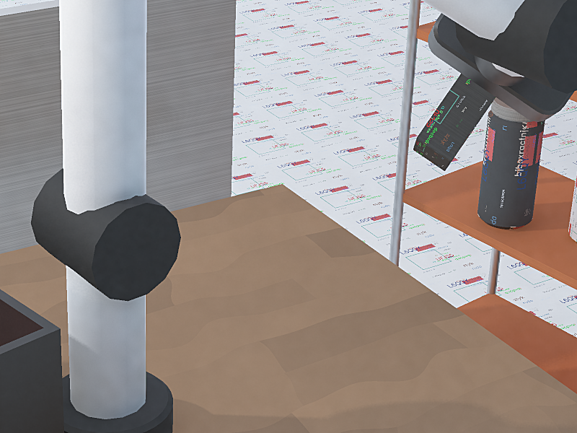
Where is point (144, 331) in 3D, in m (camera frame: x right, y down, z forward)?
(-0.115, 0.092, 1.181)

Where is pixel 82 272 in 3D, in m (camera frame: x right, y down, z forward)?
(-0.155, 0.042, 1.113)

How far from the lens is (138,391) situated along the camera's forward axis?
119.6 centimetres

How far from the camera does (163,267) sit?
1.140 meters

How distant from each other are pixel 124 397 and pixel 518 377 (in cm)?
36.8

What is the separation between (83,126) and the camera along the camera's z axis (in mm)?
1077

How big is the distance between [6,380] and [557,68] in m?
0.444

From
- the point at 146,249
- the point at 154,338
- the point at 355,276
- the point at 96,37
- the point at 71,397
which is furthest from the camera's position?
the point at 355,276

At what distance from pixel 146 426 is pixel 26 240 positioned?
20.82 inches

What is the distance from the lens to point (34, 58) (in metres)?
1.574

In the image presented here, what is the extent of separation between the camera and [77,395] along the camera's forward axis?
1191 mm

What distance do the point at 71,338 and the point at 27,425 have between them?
0.412ft

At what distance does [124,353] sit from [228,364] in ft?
0.599

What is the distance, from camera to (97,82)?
3.473 ft

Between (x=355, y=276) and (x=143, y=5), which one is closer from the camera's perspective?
(x=143, y=5)

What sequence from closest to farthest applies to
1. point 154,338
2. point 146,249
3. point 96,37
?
point 96,37, point 146,249, point 154,338

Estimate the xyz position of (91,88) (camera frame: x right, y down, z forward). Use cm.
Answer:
(-14.1, -9.2, 106.1)

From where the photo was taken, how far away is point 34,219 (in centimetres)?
114.8

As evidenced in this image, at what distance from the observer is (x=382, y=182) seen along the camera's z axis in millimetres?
3346

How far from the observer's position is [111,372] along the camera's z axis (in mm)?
1171

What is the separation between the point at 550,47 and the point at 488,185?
0.697 m

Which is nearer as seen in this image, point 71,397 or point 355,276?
point 71,397

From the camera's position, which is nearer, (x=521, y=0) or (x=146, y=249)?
(x=521, y=0)
